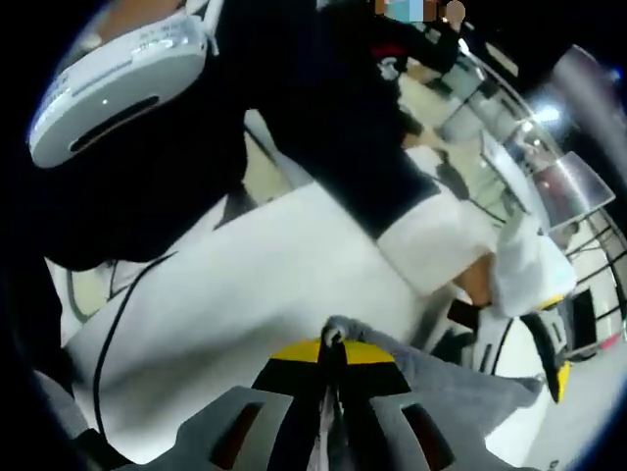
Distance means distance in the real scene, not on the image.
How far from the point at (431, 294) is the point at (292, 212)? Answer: 20.2 cm.
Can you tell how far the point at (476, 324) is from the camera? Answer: 15.4 cm.
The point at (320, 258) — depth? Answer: 21.1 cm.
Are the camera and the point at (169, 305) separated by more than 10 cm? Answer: Yes.
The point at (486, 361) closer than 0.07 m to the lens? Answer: No.
